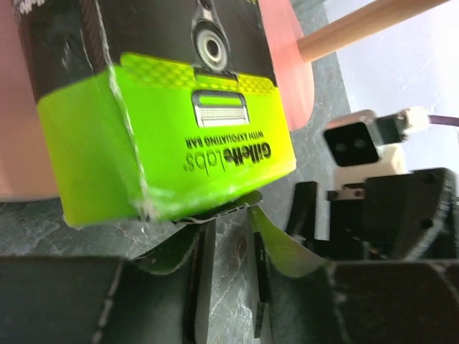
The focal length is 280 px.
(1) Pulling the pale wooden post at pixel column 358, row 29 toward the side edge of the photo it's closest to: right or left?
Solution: right
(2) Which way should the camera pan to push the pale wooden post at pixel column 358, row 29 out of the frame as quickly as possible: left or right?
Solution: left
